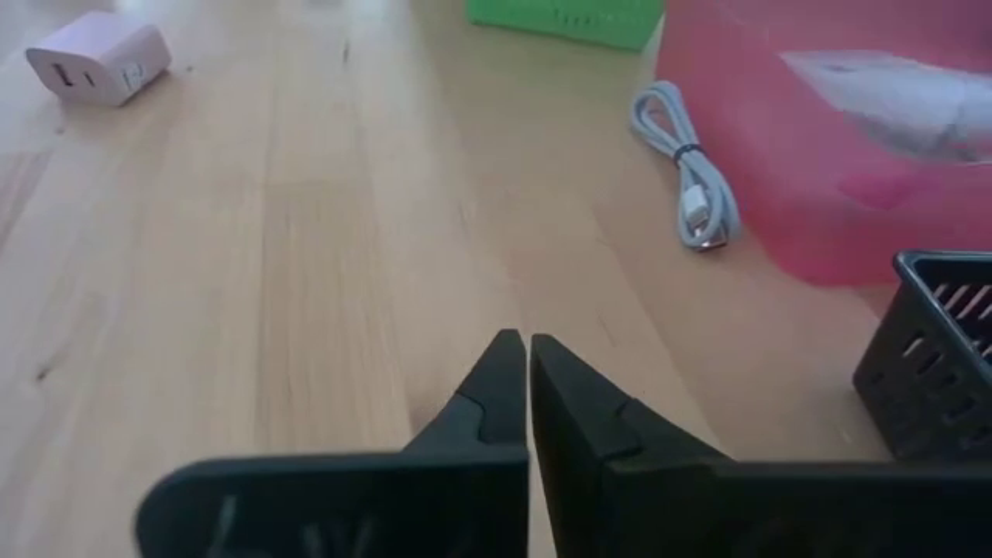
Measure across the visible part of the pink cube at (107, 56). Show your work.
Physical span ≈ 6.0 cm
Edge pixels: (51, 90), (157, 27)
Span in the image = √((157 − 51)² + (90 − 27)²) = 123 px
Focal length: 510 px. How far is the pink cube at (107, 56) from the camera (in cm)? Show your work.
Distance = focal length × physical span ÷ span in the image = 510 × 6.0 ÷ 123 = 24.9 cm
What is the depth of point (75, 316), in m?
0.172
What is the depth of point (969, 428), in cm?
12.7
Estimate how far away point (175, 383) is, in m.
0.158
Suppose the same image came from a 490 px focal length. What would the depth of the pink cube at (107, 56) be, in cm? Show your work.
Distance = focal length × physical span ÷ span in the image = 490 × 6.0 ÷ 123 = 23.9 cm
